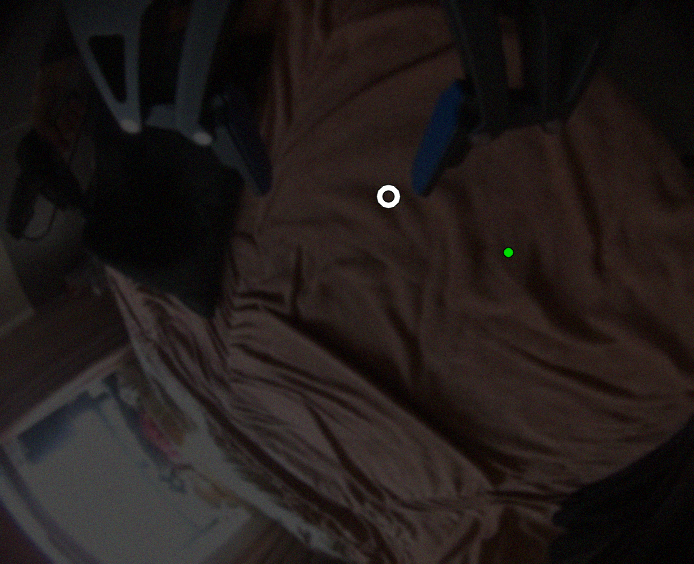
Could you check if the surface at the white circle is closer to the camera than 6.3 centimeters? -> No.
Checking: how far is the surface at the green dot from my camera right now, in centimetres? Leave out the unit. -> 12.3
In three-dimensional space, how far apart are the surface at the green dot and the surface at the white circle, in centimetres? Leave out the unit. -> 7.4
